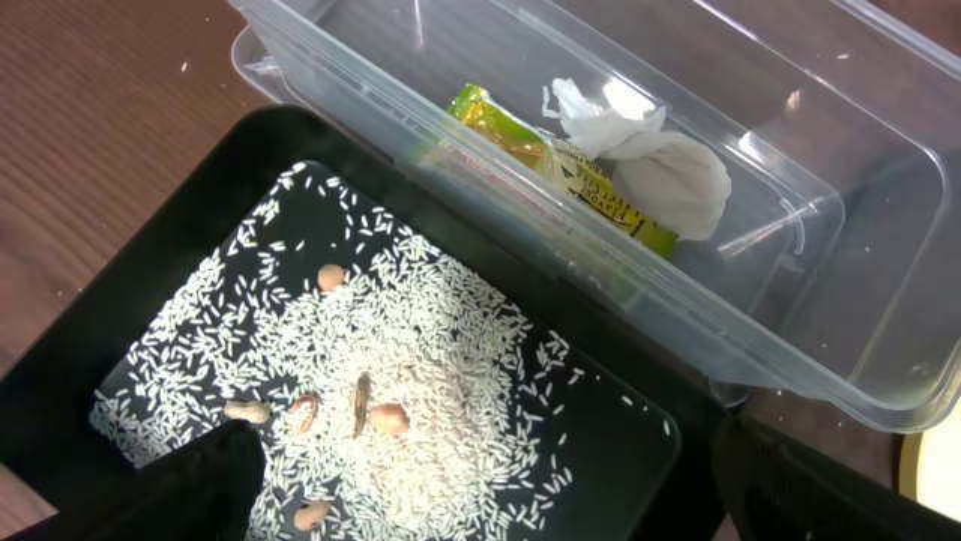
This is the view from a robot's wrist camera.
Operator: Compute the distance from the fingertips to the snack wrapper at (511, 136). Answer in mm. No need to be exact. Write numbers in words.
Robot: One hundred eighty-two millimetres
